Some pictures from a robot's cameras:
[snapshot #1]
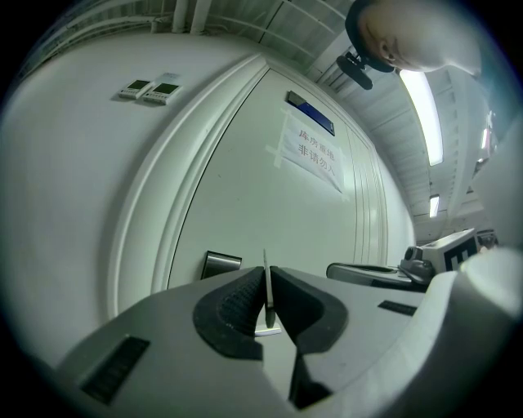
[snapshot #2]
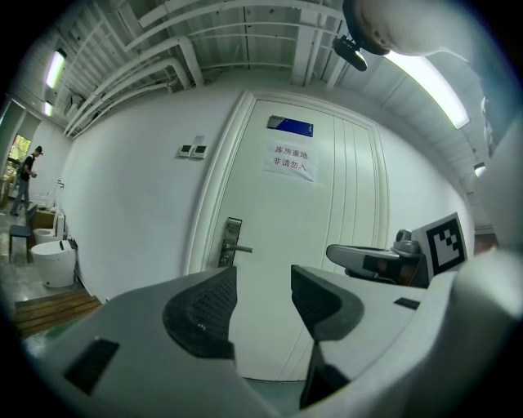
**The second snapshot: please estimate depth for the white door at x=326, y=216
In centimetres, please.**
59.2

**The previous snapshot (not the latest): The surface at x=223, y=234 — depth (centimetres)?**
23.5

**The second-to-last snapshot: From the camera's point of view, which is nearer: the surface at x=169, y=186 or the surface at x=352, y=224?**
surface at x=169, y=186

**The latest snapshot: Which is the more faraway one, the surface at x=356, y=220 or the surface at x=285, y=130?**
surface at x=285, y=130

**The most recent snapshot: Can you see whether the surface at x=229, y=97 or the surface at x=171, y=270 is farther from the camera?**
surface at x=229, y=97

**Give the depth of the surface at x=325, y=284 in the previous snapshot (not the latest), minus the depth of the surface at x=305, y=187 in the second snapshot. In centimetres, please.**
-55.7

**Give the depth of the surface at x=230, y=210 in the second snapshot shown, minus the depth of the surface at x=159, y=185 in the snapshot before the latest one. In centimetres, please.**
42.5

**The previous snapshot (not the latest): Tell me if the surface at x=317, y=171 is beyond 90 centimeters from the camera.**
No

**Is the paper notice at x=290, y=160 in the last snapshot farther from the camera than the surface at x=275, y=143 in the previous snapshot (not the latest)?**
Yes

